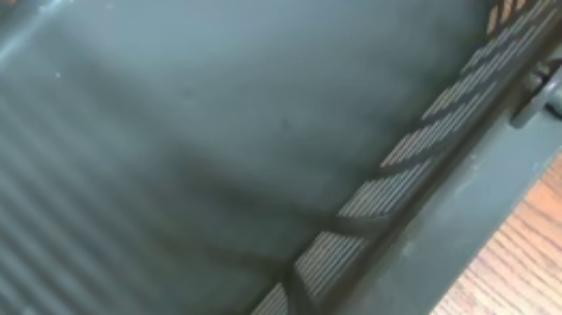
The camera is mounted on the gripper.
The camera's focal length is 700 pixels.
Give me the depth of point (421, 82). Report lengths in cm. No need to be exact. 43 cm
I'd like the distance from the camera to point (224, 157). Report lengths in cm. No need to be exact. 43 cm
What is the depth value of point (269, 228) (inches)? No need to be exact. 17 in
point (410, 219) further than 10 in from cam Nope
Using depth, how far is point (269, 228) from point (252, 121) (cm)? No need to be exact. 7 cm
